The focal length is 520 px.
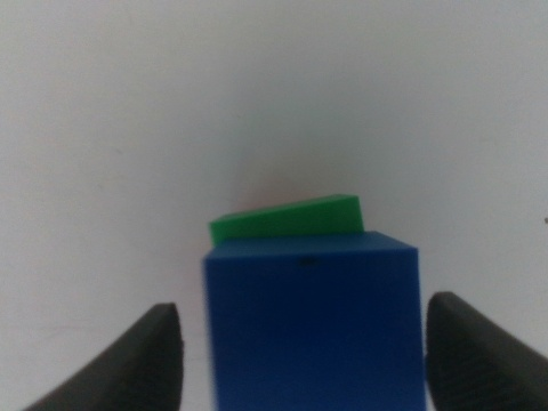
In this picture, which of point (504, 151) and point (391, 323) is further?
point (504, 151)

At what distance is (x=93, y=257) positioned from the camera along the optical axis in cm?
25.4

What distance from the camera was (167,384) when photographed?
108 millimetres

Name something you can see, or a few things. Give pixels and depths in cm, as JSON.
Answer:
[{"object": "blue cube", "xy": [314, 331], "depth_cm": 11.3}]

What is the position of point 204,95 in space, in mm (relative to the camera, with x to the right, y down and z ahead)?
(-34, -54, 255)

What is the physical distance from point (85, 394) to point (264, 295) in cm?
4.8

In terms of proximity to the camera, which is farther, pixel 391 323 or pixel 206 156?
pixel 206 156

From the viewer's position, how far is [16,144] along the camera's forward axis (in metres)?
0.252

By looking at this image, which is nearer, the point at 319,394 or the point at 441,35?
the point at 319,394

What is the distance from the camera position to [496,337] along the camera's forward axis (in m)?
0.094

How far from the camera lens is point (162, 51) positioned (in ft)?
0.833

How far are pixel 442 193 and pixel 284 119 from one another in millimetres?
89

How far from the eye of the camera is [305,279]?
0.119 meters

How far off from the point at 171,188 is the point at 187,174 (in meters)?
0.011

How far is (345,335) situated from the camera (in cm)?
10.9

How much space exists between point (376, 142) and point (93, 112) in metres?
0.140

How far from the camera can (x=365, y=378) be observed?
0.347ft

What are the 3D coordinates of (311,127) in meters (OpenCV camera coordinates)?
(0.019, -0.040, 0.262)
